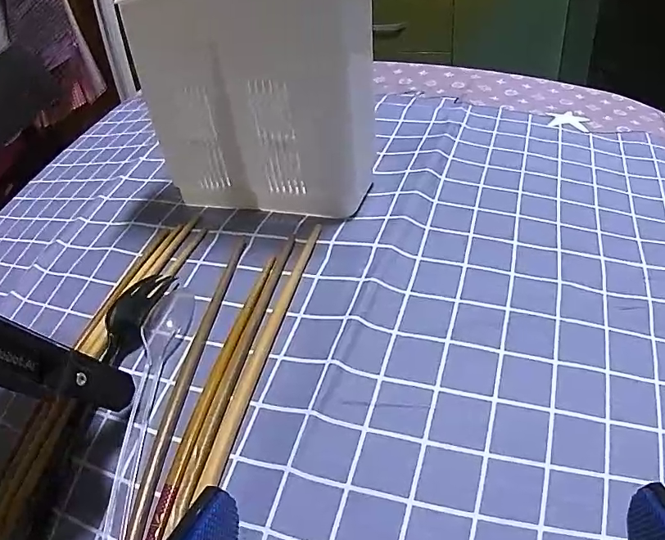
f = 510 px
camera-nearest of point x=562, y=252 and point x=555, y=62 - point x=562, y=252
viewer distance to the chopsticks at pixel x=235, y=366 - 9.4 inches
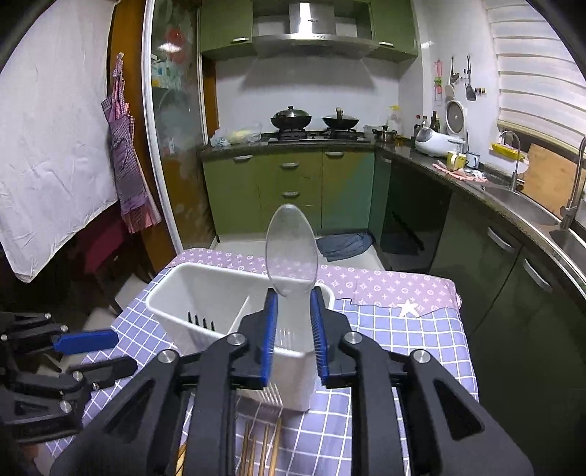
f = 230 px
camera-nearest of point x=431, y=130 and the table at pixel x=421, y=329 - the table at pixel x=421, y=329
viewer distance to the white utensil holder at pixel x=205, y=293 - 8.0 inches
